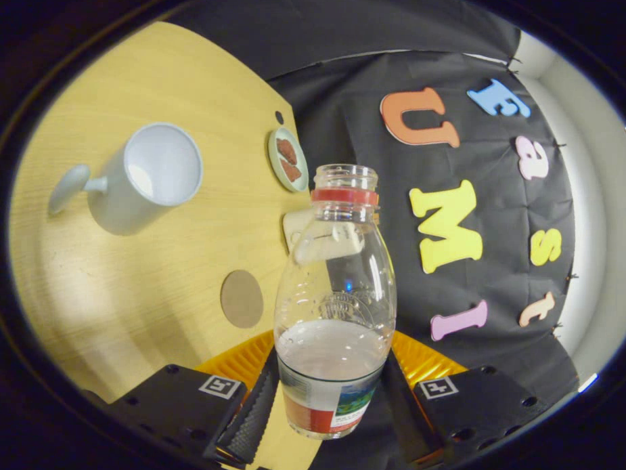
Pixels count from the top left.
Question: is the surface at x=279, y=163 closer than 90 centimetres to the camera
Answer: yes

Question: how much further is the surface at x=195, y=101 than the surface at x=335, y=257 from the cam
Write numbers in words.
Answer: eighteen centimetres

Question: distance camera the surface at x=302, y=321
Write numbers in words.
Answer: nine centimetres

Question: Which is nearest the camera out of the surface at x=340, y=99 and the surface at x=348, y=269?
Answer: the surface at x=348, y=269

